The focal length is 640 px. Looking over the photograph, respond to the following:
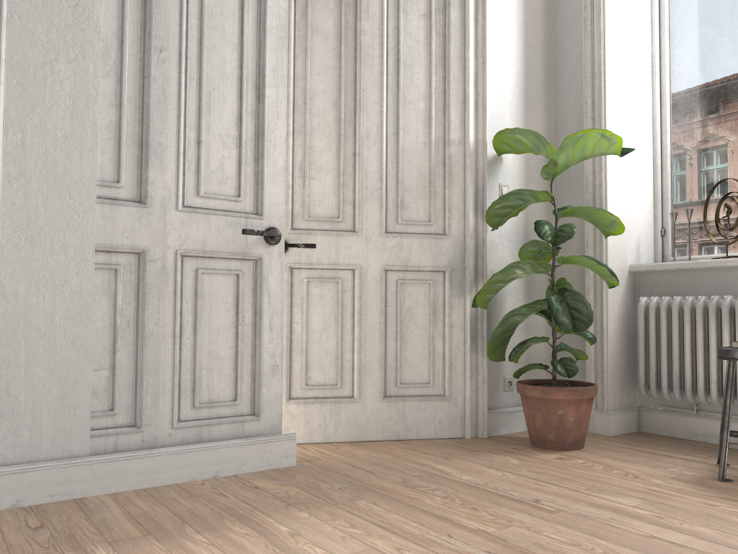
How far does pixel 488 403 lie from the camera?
11.4 feet

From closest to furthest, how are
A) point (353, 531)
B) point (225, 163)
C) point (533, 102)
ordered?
point (353, 531), point (225, 163), point (533, 102)

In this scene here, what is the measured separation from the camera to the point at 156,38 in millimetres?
2506

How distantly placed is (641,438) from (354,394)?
61.2 inches

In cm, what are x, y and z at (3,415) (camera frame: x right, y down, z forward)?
(-123, 44, 215)

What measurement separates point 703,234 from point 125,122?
307cm

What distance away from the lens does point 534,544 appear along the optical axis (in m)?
1.83

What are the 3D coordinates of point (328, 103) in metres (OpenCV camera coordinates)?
(-0.21, -0.93, 3.32)

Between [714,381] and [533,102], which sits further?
[533,102]

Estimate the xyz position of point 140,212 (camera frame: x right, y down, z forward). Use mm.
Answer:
(-874, -268, 2450)

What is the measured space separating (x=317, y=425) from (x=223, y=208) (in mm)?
1212

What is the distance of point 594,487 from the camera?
2.44 m

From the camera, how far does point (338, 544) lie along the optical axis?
1819mm

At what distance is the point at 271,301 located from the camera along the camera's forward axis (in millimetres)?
2760

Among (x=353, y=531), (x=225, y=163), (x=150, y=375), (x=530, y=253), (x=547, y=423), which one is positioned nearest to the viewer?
(x=353, y=531)

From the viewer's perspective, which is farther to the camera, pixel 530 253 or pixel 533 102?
pixel 533 102

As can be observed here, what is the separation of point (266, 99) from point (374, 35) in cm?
91

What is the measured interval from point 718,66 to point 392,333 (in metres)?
2.36

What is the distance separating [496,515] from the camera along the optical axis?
6.85ft

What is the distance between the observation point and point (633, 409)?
359 centimetres

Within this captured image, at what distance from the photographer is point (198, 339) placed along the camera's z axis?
8.45ft

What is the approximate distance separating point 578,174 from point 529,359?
111 cm

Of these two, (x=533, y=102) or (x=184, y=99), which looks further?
(x=533, y=102)
